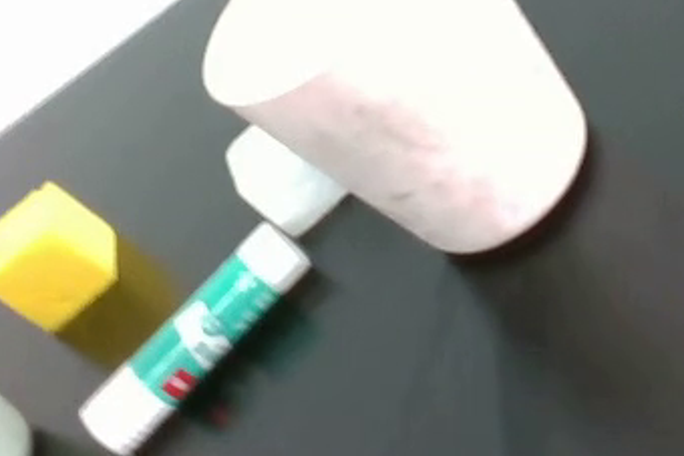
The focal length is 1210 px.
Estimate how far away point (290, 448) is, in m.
0.300
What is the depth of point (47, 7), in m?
0.630
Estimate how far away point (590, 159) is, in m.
0.289
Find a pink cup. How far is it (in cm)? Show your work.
Location: (397, 97)
Edge pixels: (296, 153), (518, 8)
Span in the image = √((518 − 296)² + (153 − 8)²) = 265 px
Actual span ≈ 6.0 cm
Distance = focal length × actual span / span in the image = 1210 × 6.0 / 265 = 27.4 cm
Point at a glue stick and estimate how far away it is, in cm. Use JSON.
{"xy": [198, 342], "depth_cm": 34.2}
